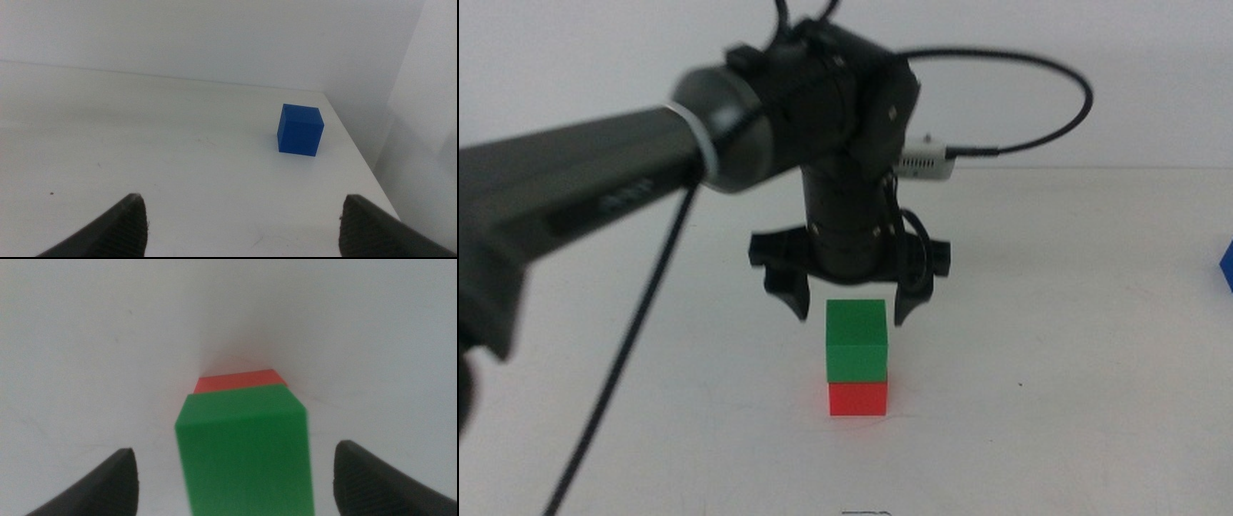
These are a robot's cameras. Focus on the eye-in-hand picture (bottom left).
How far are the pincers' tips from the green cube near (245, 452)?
0.3 inches.
